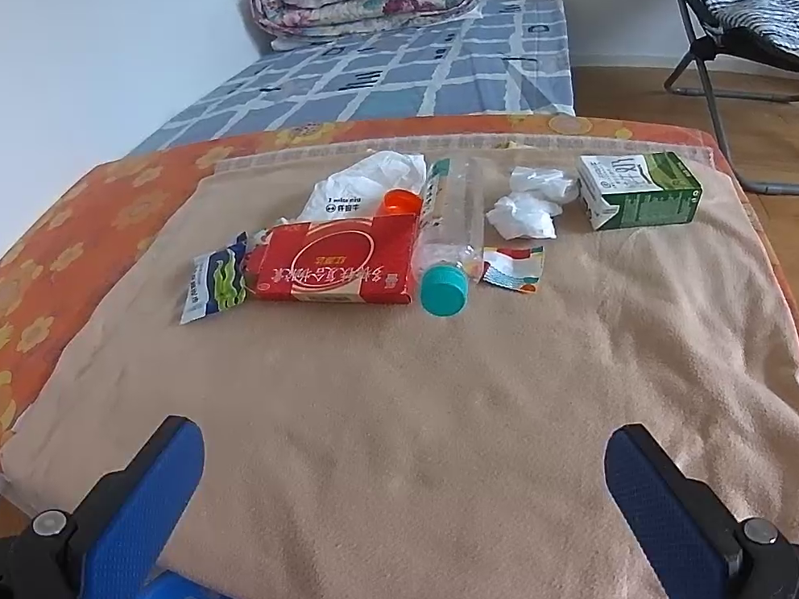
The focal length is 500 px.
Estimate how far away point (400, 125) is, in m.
0.71
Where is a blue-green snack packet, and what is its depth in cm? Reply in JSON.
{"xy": [218, 287], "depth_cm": 43.4}
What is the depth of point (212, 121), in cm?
104.3
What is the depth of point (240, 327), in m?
0.41
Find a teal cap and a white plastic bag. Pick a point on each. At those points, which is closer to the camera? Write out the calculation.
Teal cap: at (442, 294), depth ≈ 33.4 cm
White plastic bag: at (353, 192), depth ≈ 48.3 cm
Comparison: 33.4 < 48.3
Answer: teal cap
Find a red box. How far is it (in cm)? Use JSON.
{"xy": [339, 261], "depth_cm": 40.9}
